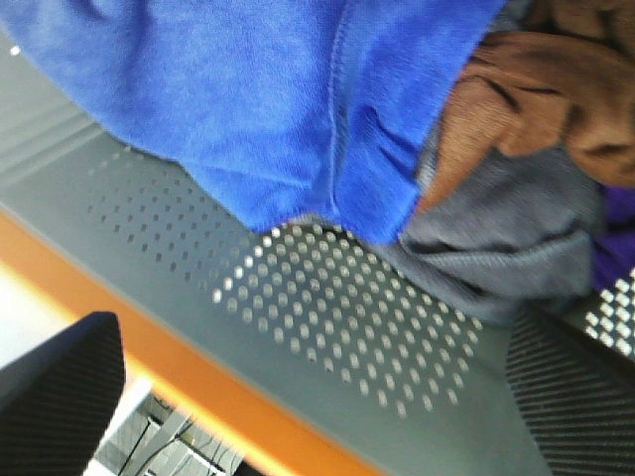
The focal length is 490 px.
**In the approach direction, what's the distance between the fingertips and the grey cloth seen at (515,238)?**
~11.8 cm.

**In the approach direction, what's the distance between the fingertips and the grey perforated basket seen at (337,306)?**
~14.5 cm.

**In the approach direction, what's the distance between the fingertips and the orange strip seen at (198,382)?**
~9.3 cm.

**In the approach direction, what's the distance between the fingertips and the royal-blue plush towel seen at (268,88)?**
~17.0 cm.

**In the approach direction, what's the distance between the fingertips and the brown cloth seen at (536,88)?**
~13.0 cm.

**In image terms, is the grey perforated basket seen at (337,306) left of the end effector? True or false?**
False.

